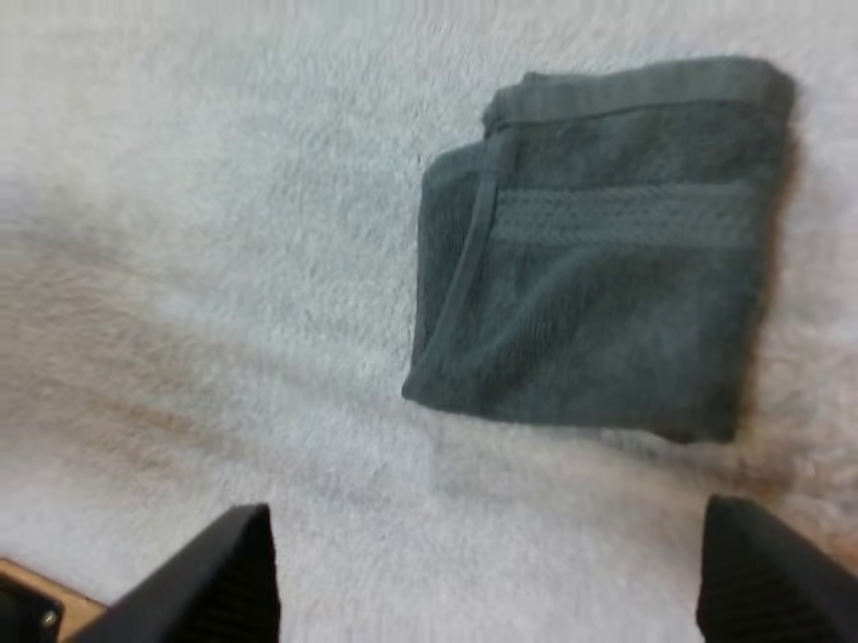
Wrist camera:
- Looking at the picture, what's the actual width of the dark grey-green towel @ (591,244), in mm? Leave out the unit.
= 139
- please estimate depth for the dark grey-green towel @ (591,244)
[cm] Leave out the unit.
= 30.4
